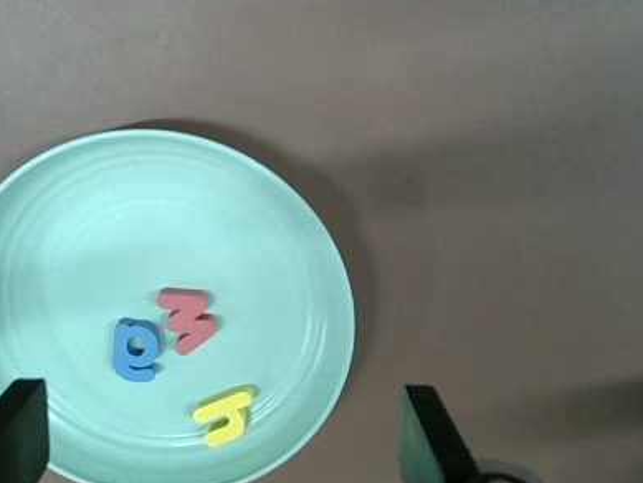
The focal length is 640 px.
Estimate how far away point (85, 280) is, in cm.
33.3
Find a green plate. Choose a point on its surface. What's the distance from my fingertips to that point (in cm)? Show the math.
Where the fingertips would meet: pixel (226, 419), depth ≈ 16.4 cm
Green plate: pixel (123, 215), depth ≈ 32.3 cm
Ahead = object depth - fingertip depth = 32.3 - 16.4 = 15.9 cm
Right of the fingertips ≈ -6.2 cm
Down from the fingertips ≈ -4.3 cm
Straight-line distance = √(ahead² + right² + down²) = √(15.9² + (-6.2)² + (-4.3)²) = 17.6 cm
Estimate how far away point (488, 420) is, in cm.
35.7
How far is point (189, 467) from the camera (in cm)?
34.6
